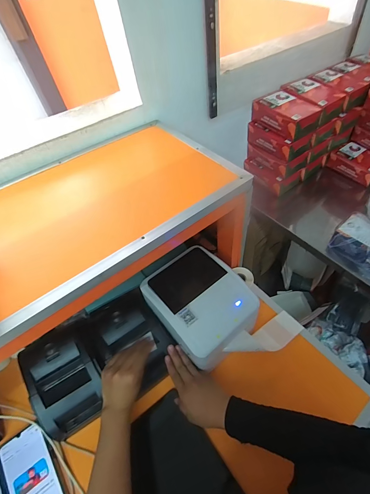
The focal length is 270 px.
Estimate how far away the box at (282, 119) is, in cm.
79.7
